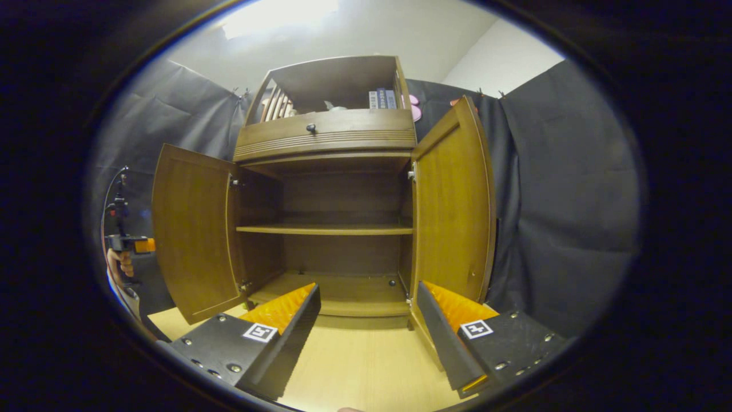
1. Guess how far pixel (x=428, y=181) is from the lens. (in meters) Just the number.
0.350
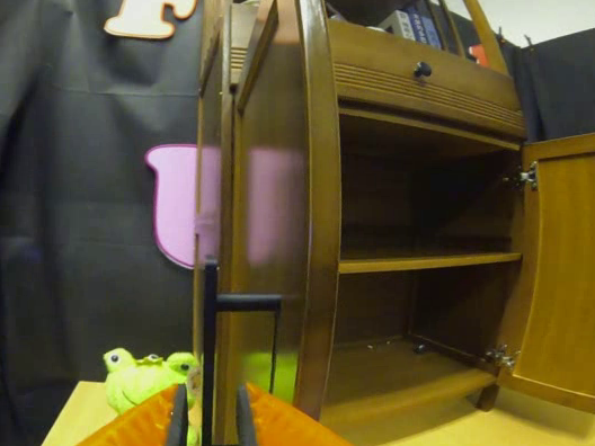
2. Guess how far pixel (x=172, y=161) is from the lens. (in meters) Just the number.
0.722
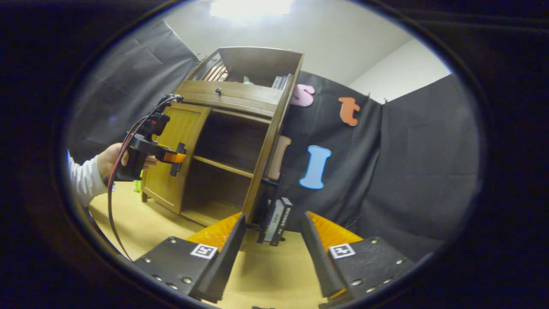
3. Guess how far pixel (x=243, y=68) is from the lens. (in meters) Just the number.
0.730
